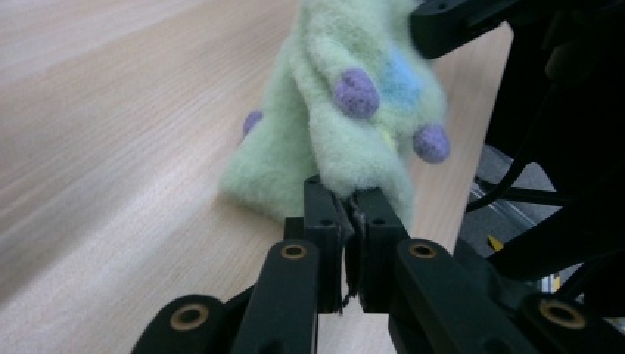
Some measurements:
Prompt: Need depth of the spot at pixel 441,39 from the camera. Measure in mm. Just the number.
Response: 123

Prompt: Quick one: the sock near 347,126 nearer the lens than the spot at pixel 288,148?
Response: yes

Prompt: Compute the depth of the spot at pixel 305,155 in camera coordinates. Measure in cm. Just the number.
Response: 10.9

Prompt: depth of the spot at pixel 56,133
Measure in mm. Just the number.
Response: 114

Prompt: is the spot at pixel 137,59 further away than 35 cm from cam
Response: no

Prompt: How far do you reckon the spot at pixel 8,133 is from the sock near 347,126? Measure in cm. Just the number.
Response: 11.4

